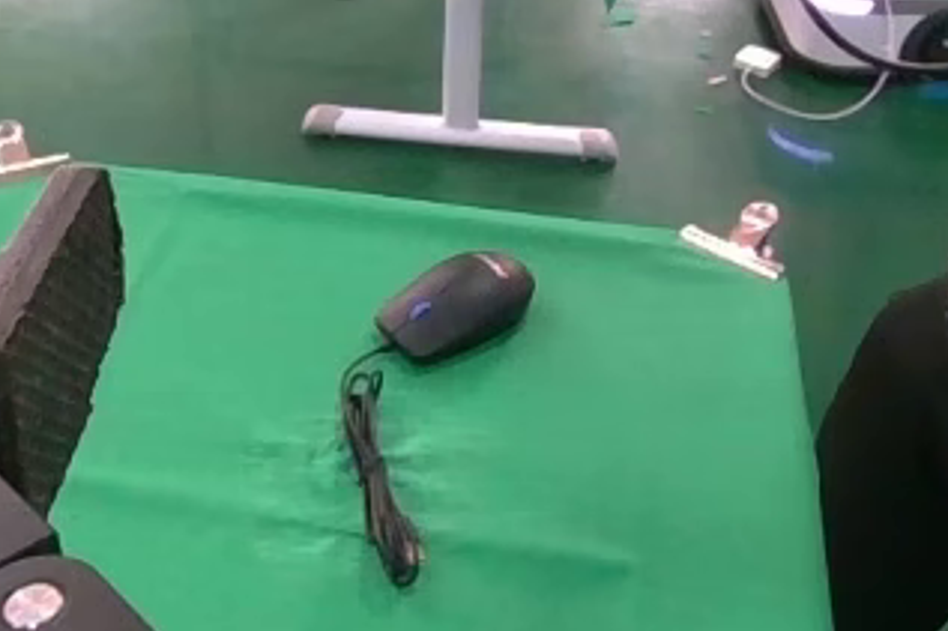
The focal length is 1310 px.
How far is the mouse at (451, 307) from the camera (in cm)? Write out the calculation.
Actual span ≈ 10.1 cm
Endpoints: (388, 340), (527, 270)
Apparent span = √((527 - 388)² + (340 - 270)²) = 156 px
Depth = focal length · actual span / apparent span = 1310 · 10.1 / 156 = 84.8 cm
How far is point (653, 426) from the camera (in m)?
0.780
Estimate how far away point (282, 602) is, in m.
0.667
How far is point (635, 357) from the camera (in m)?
0.829
